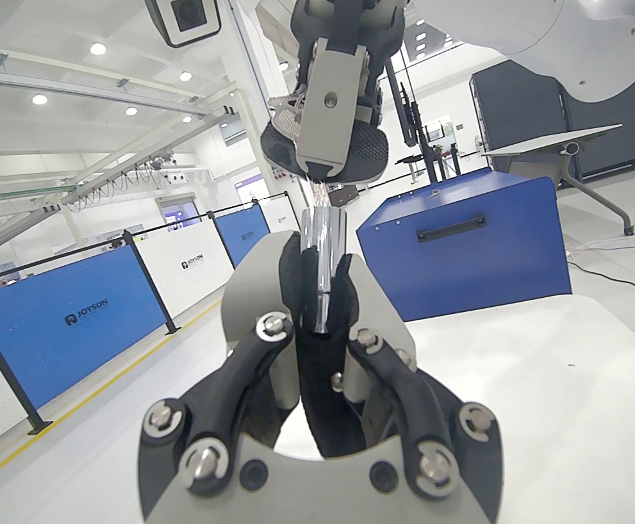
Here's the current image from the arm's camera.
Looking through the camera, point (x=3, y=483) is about 1631mm away.
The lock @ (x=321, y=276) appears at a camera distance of 118mm.
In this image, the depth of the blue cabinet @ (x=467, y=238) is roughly 649mm.
